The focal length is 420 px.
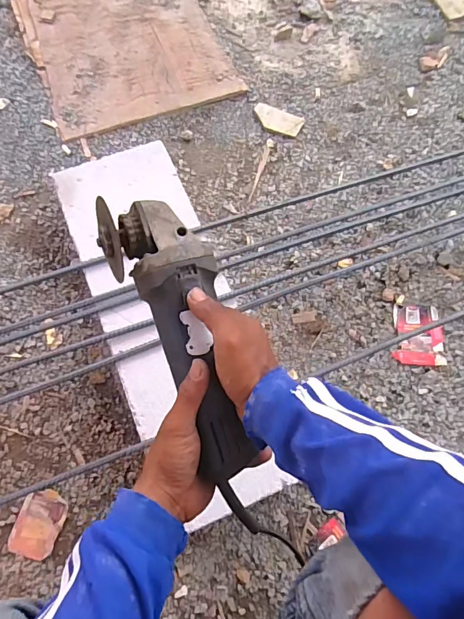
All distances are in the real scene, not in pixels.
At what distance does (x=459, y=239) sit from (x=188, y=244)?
63.3 centimetres

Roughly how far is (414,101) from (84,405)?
898 mm

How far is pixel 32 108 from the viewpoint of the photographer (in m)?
0.876

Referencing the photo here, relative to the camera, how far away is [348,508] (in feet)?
0.934

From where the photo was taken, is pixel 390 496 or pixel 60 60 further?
pixel 60 60

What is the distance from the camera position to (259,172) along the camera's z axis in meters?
0.849

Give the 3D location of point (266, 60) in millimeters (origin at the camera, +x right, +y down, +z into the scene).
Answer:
(77, -558, 950)

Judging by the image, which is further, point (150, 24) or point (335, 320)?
point (150, 24)

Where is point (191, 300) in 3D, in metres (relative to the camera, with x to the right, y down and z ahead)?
(-0.035, -0.008, 0.359)

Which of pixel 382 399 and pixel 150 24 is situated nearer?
pixel 382 399

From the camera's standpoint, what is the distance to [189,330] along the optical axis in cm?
37.2

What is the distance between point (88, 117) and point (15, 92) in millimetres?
178

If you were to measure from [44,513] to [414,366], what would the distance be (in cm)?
62.9

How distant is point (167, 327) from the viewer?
37.5 centimetres

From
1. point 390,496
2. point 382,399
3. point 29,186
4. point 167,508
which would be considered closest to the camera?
point 390,496

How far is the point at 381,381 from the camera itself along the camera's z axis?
2.335 feet

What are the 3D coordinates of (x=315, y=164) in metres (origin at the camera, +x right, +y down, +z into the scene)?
(0.170, -0.296, 0.861)

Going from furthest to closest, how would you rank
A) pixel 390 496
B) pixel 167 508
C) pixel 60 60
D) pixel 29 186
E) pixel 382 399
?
pixel 60 60 → pixel 29 186 → pixel 382 399 → pixel 167 508 → pixel 390 496

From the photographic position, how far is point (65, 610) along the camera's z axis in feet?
0.937

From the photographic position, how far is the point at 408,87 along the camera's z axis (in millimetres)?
921

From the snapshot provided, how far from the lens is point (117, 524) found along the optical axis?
32.3cm

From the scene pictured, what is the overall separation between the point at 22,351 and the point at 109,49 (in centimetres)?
67.8

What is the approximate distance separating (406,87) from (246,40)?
1.221 ft
